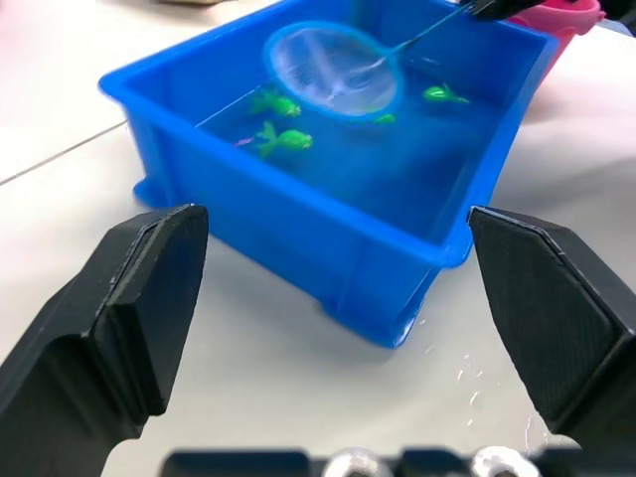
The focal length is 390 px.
> Please identify which of point x=310, y=287 and point x=385, y=234 is nearest the camera.
point x=385, y=234
> Estimate how far from the lens point x=182, y=341 is. A rough figure will do. Don't use digits.
eight centimetres
> the depth at point x=358, y=296? A rough figure will do. Don't use digits.
nineteen centimetres
